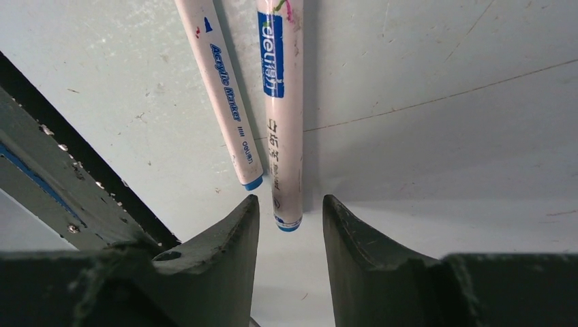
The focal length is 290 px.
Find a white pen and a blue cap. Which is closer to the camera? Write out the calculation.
White pen: at (198, 13), depth ≈ 10.0 cm
Blue cap: at (249, 187), depth ≈ 14.7 cm
Comparison: 10.0 < 14.7
Closer to the camera: white pen
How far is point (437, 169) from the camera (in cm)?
12.4
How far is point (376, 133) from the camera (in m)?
0.121
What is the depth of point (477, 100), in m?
0.102
